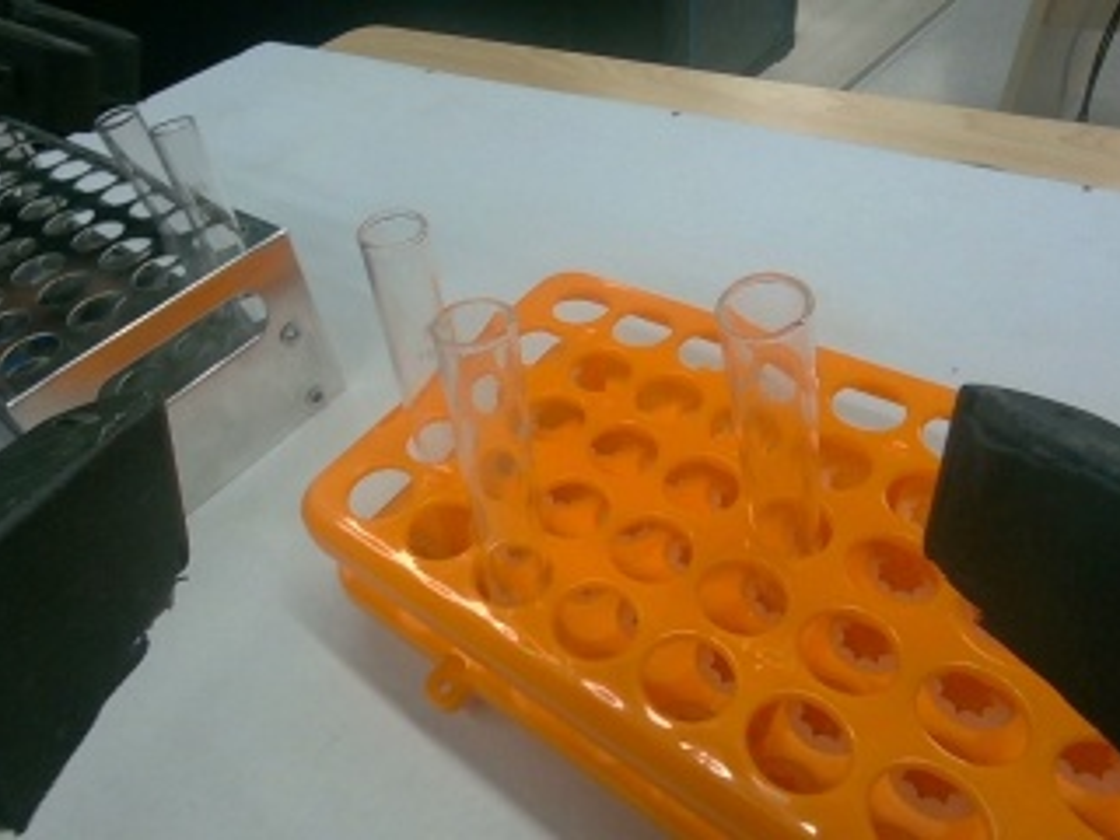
<question>Which edge of the photo, right or left, is the test tube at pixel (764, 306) nearer to?</question>
<answer>right</answer>
<question>With the gripper at the image centre, which of its sides is less likely to bump the orange rack at pixel (792, 701), left or right?</question>
<answer>left</answer>
